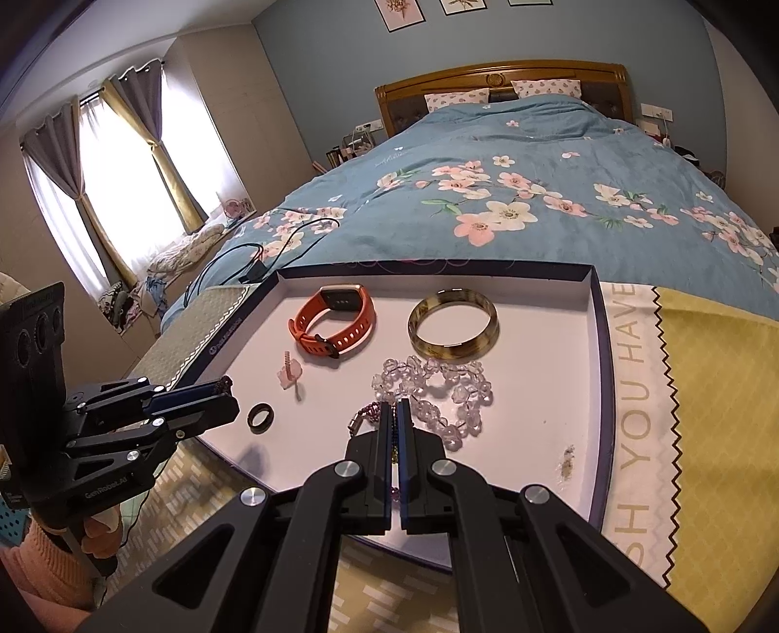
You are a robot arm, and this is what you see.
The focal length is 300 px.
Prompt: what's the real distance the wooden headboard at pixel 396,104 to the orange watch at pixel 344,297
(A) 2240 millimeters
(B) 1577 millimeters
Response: (A)

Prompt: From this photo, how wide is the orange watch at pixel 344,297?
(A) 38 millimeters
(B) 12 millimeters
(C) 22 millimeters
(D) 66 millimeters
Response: (D)

